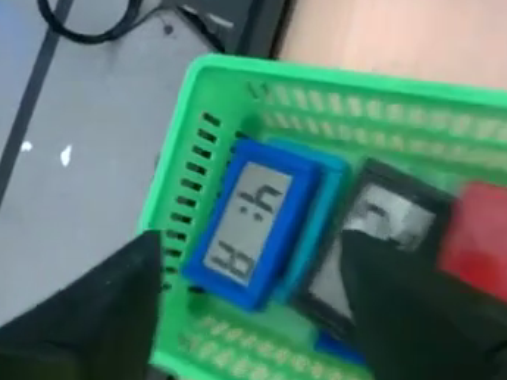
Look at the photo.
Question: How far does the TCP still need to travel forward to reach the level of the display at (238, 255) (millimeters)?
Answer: 63 mm

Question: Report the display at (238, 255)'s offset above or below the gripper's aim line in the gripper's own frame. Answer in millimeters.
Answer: down: 40 mm

